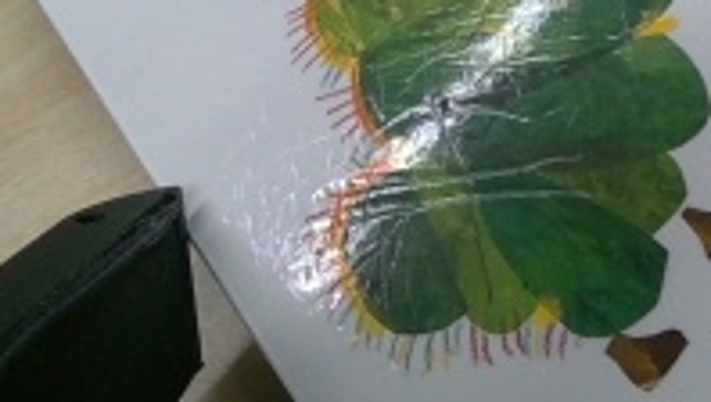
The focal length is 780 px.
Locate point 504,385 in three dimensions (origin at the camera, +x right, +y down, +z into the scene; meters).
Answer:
(0.015, 0.019, 0.079)

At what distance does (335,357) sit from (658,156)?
0.04 metres

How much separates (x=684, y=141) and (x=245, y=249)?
0.160 feet

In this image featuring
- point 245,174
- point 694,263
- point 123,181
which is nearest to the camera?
point 694,263

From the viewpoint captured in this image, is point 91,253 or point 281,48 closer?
point 91,253

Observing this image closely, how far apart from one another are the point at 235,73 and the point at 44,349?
46 mm

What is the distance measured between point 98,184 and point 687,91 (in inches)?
3.37

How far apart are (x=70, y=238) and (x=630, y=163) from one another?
0.182 feet

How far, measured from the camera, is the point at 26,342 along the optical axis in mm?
66

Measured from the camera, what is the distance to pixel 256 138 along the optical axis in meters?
0.10

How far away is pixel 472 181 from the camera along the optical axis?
8.5 centimetres

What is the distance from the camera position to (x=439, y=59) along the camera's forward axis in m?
0.09

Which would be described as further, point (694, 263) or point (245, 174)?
point (245, 174)

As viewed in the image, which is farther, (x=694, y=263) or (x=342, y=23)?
(x=342, y=23)

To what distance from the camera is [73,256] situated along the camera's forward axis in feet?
0.25

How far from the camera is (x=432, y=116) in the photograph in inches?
3.49

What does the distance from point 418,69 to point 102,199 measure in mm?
56

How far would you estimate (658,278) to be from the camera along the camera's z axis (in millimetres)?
74

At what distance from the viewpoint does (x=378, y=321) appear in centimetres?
8.6

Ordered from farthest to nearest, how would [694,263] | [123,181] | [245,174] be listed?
[123,181] → [245,174] → [694,263]

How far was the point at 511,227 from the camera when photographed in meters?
0.08

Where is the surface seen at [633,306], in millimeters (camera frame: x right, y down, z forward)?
(28, 11, 75)

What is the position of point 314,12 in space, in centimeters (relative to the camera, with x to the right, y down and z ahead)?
(-0.5, -2.4, 10.0)
